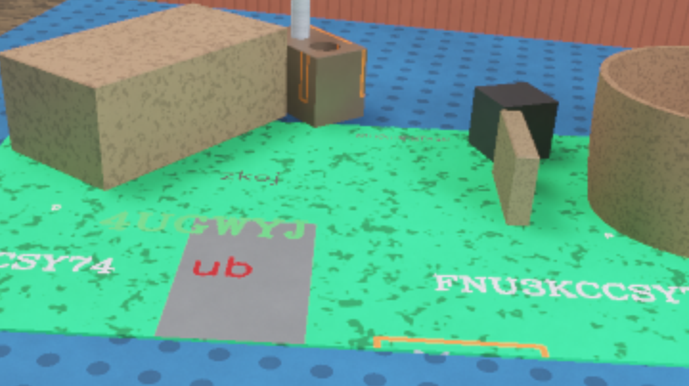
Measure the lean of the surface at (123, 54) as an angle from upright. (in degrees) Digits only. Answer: 90
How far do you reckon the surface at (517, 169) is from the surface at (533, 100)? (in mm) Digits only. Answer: 87
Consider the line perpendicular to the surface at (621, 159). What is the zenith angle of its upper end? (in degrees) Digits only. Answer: 86
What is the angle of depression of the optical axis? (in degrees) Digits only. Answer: 26
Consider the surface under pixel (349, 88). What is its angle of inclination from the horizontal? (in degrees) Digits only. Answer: 90
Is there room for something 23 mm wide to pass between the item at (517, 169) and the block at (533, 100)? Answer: No
